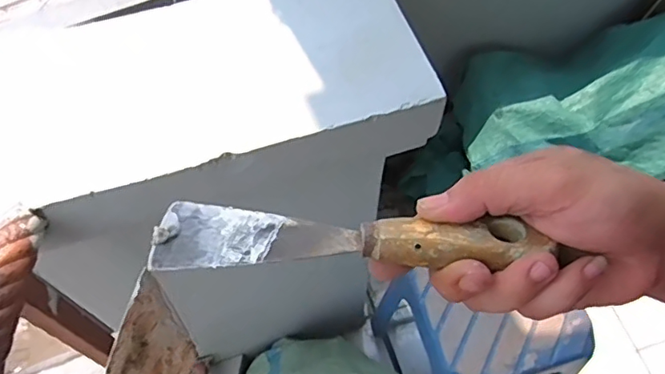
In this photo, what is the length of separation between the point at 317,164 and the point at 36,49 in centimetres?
36.1

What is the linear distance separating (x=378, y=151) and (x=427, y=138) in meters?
0.072

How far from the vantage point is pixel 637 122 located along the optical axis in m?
1.243

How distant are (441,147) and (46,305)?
40.56 inches

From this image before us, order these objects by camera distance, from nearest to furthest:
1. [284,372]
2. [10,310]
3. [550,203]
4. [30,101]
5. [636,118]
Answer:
[550,203], [10,310], [30,101], [284,372], [636,118]

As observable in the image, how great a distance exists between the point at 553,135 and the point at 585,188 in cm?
106.7

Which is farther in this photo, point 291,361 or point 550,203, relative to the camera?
point 291,361

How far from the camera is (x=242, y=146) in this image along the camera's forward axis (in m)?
0.560

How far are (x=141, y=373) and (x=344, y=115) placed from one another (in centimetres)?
37.9

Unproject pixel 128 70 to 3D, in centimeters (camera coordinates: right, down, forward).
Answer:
(-23.3, -13.2, 64.2)

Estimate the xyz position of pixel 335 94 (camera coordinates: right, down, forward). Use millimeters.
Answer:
(4, -98, 587)

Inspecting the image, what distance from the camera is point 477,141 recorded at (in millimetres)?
1199

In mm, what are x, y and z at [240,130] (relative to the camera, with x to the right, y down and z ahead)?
(-95, -58, 577)

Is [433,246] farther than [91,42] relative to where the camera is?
No

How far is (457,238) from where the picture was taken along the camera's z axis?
0.233m

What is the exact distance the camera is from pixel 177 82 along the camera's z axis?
0.630 meters

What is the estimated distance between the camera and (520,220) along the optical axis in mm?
241

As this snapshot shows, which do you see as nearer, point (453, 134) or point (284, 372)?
point (284, 372)

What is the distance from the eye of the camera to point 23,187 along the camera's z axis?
0.532 m

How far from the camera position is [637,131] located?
124.8cm

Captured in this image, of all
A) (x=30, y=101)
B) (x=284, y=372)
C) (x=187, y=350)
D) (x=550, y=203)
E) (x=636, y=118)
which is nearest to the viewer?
(x=550, y=203)

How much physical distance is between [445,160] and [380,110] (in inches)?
31.62

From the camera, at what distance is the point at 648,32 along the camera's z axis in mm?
1471
